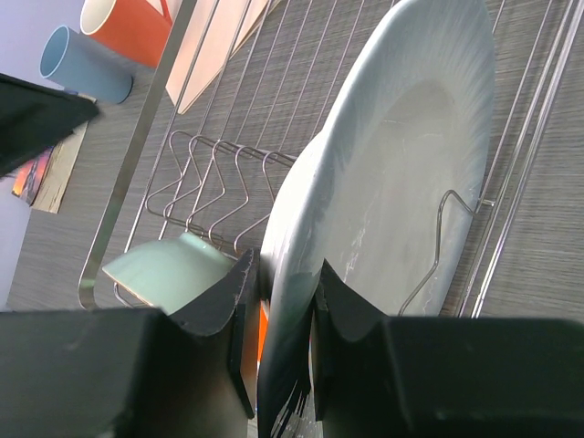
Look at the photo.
### The large white round plate at 401,174 is how far from the camera? In centimeters, please.
18.1

### Could you work out the distance between pixel 166,189 and the large white round plate at 401,174? In centimeters, please.
35.5

### Quick one: pixel 273,320 or pixel 550,210, which is farther out from the camera?
pixel 550,210

### Is pixel 410,41 farther from the camera than pixel 194,208?
no

### Guess how far pixel 223,64 is from the lens. In centimeters, please.
44.7

### Tell me the distance from the viewpoint to pixel 316,38. In centimeters, please.
37.8

